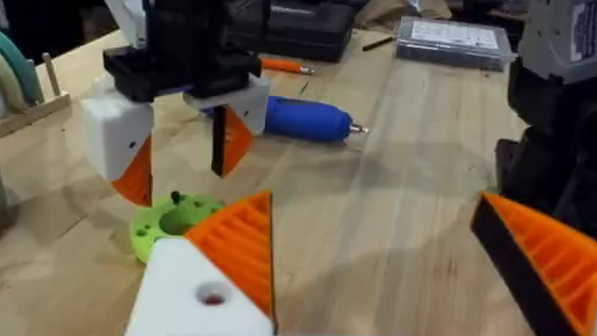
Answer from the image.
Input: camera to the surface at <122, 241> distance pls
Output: approximately 39.0 cm
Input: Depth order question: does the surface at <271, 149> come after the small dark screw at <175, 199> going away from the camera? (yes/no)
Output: yes
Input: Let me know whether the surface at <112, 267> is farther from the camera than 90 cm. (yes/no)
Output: no
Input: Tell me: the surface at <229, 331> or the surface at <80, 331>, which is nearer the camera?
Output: the surface at <229, 331>
